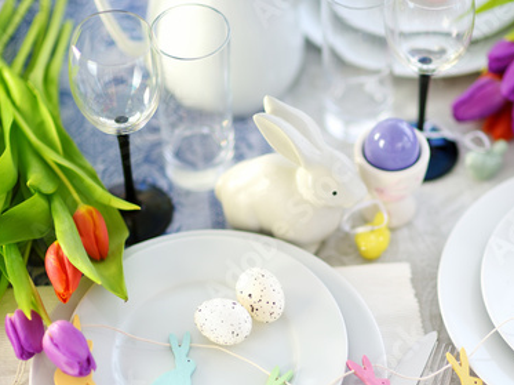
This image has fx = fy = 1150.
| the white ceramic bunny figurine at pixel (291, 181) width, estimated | 0.119 meters |
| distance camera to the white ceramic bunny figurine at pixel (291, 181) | 0.943 meters |
